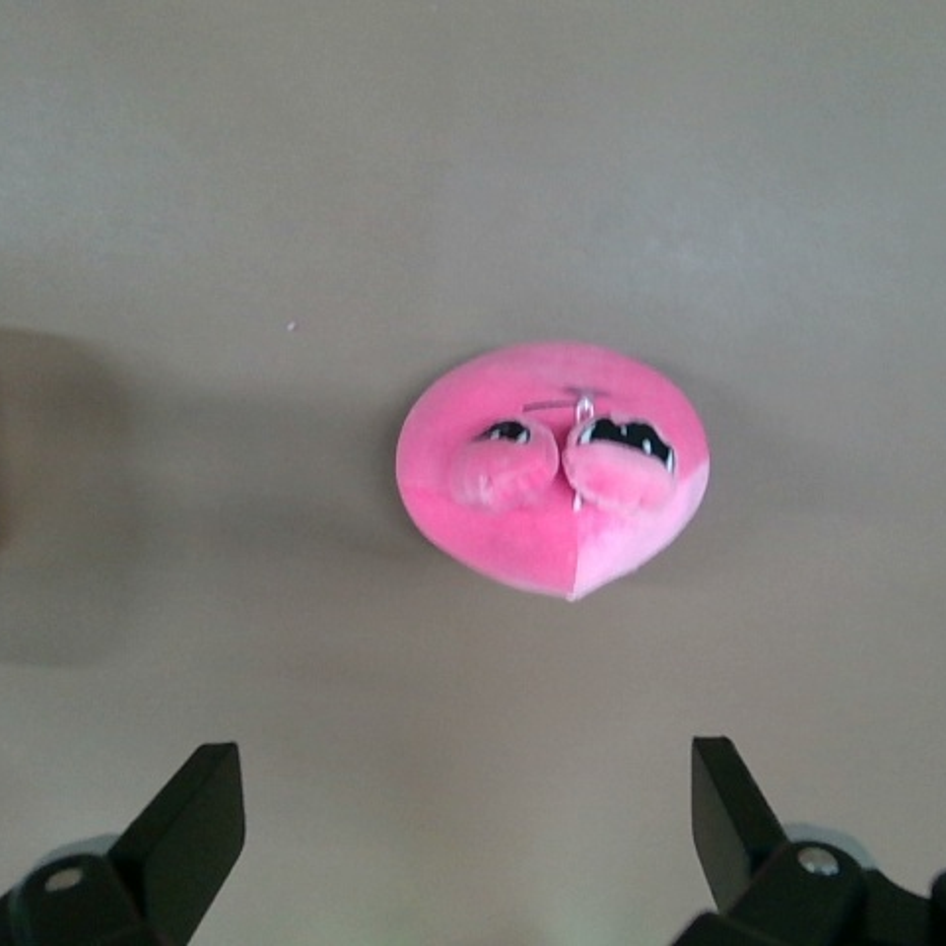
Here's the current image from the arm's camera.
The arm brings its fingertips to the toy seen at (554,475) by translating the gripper 3 centimetres to the right, 4 centimetres up and 21 centimetres forward.
